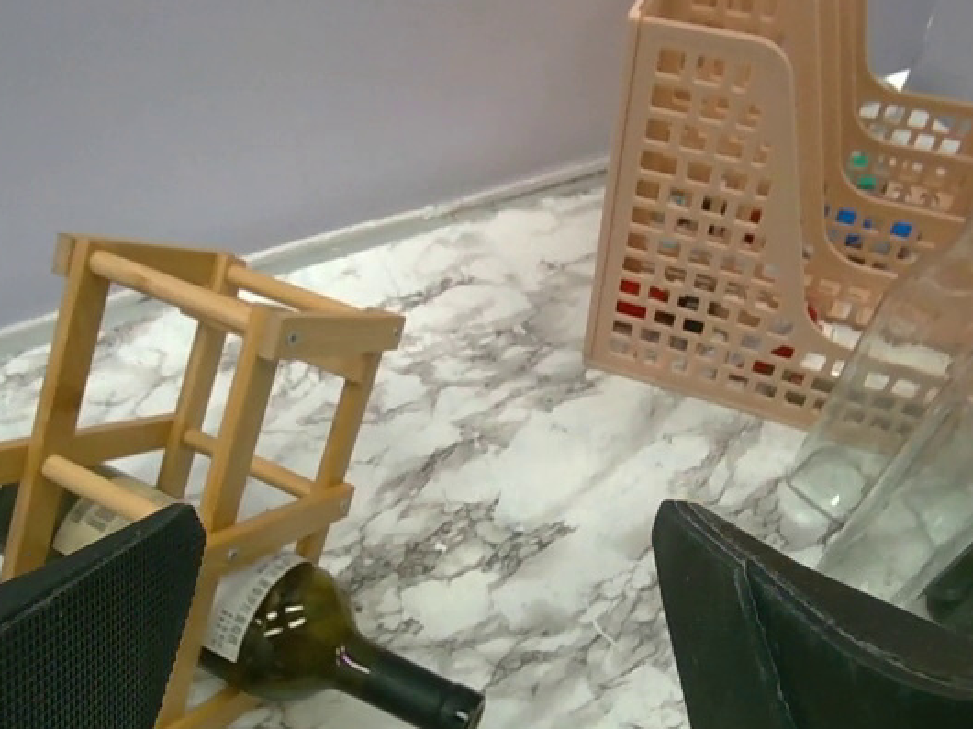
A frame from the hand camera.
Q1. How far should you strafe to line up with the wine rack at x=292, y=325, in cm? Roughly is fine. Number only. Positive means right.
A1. -7

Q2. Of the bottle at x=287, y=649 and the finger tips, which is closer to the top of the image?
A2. the finger tips

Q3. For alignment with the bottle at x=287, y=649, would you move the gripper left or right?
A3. left

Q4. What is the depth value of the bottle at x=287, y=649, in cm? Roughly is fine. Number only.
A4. 39

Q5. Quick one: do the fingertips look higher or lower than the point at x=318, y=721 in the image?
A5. higher

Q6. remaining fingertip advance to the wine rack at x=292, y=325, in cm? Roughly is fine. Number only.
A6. 17

